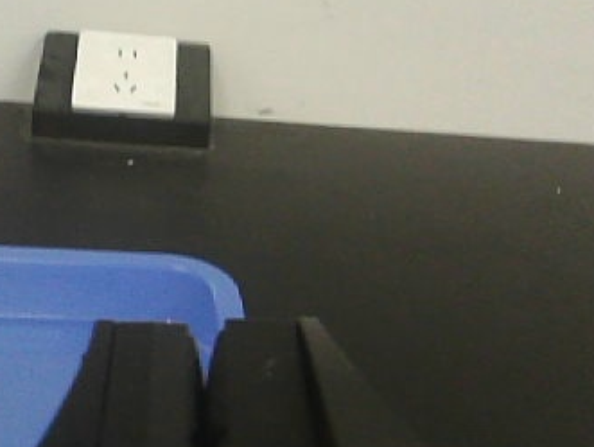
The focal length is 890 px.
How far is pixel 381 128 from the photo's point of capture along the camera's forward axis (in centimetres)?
83.5

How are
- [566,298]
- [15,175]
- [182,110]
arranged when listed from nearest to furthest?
[566,298], [15,175], [182,110]

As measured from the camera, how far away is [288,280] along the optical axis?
21.60 inches

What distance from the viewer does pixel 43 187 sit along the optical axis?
61.9 cm

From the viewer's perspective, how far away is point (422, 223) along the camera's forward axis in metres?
0.656

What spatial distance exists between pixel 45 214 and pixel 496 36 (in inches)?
17.78

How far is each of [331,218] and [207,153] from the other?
0.136m

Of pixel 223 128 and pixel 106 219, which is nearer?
pixel 106 219

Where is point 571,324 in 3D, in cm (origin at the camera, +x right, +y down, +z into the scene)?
(16.1, 5.8, 55.5)

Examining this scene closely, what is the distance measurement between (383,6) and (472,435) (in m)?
0.457

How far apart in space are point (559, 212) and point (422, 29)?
211 mm

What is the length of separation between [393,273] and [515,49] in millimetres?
343

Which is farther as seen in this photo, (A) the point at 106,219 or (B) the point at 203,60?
(B) the point at 203,60

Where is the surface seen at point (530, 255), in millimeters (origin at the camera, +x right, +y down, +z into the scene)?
(158, 21, 633)

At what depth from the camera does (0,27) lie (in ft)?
2.454

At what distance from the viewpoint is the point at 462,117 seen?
84.9 centimetres

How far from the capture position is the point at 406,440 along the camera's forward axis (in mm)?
91

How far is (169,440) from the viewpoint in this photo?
0.296 ft

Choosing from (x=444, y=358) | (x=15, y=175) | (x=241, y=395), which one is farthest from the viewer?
(x=15, y=175)

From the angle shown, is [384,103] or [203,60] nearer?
[203,60]

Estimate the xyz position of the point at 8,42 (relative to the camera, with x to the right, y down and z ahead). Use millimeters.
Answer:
(-254, -159, 754)

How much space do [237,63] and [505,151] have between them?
252 mm

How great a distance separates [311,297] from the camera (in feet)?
1.755
